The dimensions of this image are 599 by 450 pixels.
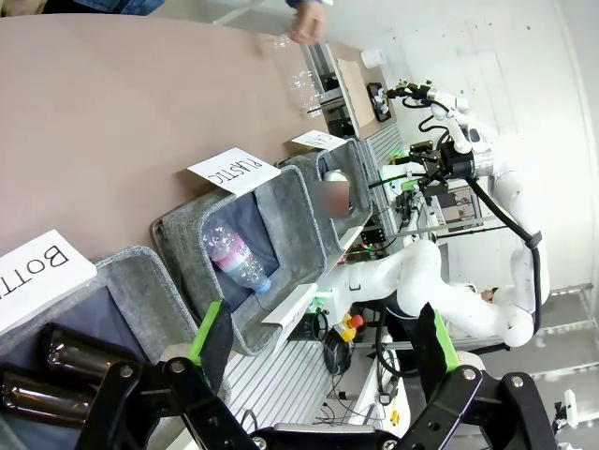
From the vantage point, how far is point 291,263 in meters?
0.697

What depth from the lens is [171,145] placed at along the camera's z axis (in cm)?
50.2

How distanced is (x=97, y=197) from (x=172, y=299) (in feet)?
0.543

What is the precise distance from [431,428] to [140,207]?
0.451 m

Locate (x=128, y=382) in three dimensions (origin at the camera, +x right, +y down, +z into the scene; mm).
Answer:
(-49, 45, 86)

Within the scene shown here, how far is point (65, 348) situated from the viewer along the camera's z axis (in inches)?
11.09

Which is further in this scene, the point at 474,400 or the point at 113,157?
the point at 113,157

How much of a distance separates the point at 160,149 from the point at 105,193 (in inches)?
4.86

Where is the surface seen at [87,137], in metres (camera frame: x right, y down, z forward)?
(-0.265, -0.123, 0.373)

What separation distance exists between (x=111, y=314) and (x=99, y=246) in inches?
3.42

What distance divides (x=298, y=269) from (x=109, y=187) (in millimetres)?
411

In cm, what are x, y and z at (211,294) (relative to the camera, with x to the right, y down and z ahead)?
(-10.2, 7.9, 42.0)

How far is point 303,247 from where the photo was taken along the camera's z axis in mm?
682

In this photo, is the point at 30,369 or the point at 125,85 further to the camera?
the point at 125,85

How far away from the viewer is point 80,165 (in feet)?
1.193

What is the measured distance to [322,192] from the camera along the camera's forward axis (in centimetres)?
69.1

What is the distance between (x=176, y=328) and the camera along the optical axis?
1.294ft

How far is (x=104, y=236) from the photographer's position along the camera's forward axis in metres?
0.388

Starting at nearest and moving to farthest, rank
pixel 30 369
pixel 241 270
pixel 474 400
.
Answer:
pixel 474 400, pixel 30 369, pixel 241 270

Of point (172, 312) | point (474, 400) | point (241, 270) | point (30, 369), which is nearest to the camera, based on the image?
point (474, 400)

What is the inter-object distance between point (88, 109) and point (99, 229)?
16.2 centimetres

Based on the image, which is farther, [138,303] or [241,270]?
[241,270]

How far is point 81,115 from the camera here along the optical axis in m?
0.368
